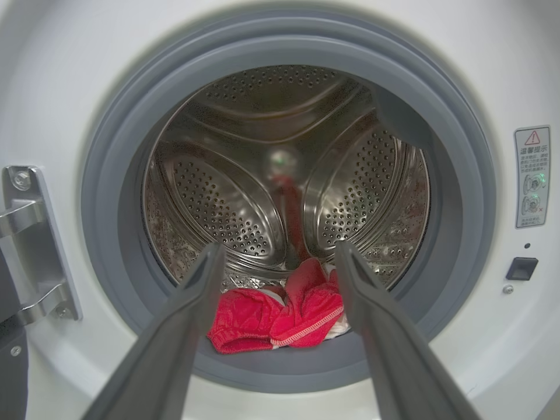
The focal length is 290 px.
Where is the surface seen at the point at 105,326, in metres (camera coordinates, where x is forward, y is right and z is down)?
(0.256, -0.159, 0.107)

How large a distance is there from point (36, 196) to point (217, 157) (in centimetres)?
35.1

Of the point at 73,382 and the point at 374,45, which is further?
the point at 73,382

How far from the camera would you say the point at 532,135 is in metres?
0.192

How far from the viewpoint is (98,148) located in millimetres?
188

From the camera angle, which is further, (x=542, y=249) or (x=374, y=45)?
(x=542, y=249)

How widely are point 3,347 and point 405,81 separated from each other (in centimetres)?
32.8

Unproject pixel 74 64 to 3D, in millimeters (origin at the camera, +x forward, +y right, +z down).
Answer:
(168, -127, -90)

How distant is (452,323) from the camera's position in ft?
0.864

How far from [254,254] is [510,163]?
493 mm

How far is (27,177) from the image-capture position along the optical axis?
194 millimetres

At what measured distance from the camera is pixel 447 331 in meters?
0.267

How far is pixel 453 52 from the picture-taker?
0.558 ft

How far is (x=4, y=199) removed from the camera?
7.72 inches

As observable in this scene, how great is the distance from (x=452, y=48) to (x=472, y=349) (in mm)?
270

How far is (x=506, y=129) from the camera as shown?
0.191m
